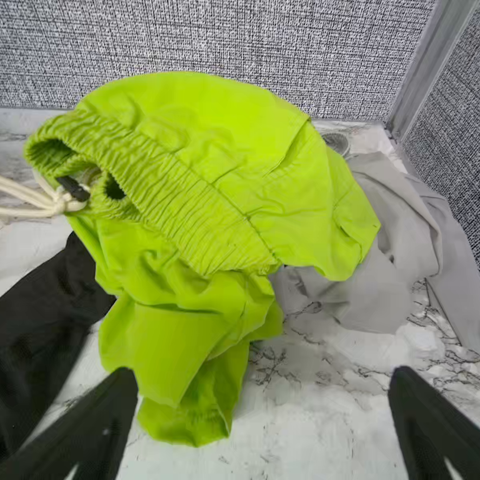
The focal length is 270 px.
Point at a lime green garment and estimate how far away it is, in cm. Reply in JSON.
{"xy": [225, 195], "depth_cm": 18.4}
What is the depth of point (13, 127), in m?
0.393
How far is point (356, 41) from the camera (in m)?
0.428
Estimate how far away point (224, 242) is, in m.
0.168
